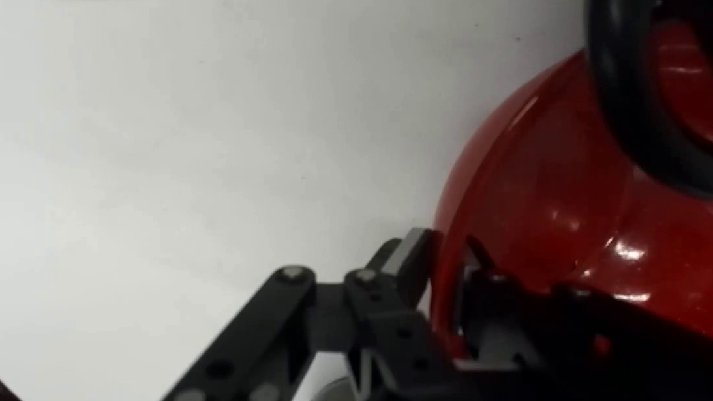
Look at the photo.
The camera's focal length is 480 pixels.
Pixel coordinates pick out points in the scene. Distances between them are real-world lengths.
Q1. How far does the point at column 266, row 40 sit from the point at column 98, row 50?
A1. They're about 7.6 cm apart.

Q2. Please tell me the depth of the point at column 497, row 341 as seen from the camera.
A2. Approximately 11.7 cm.

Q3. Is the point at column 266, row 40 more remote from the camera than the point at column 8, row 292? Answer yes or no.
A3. no

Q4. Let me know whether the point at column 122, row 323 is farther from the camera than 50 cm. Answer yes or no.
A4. no

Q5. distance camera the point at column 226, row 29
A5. Somewhere near 20.9 cm.

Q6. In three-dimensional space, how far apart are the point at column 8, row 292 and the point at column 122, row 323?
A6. Somewhere around 6.4 cm.

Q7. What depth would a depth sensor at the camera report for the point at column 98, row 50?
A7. Somewhere near 21.1 cm.

